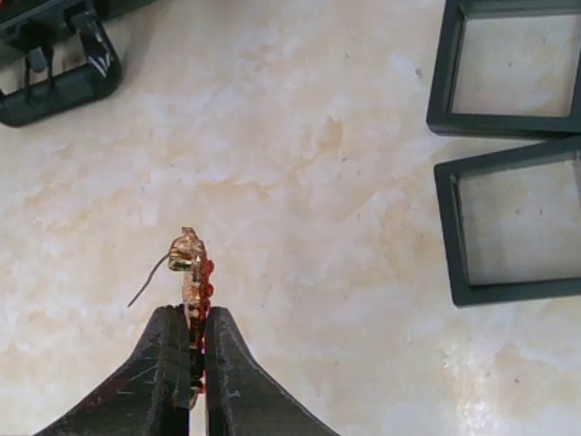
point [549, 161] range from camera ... 303 millimetres.
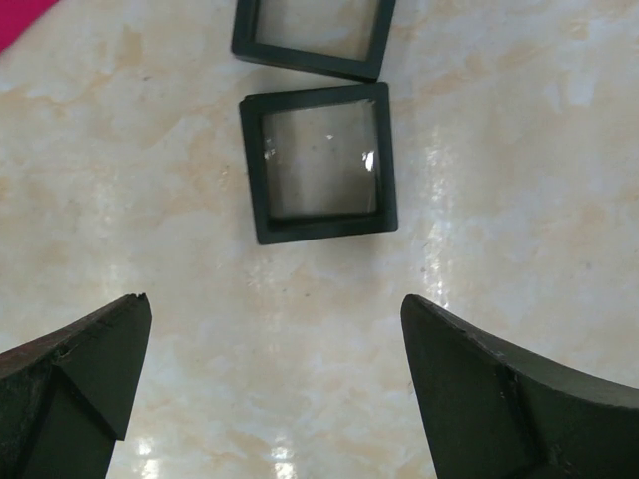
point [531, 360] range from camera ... 93 millimetres.
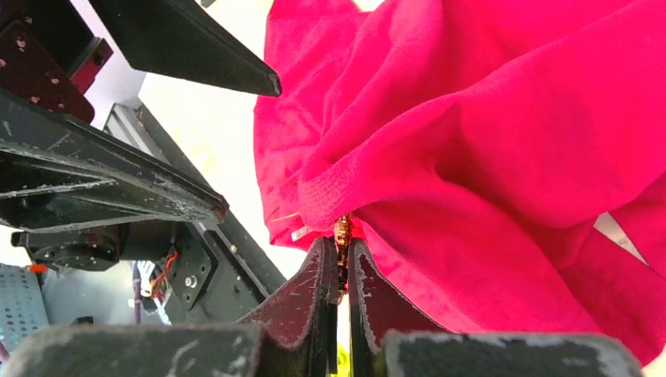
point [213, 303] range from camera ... 435 millimetres.
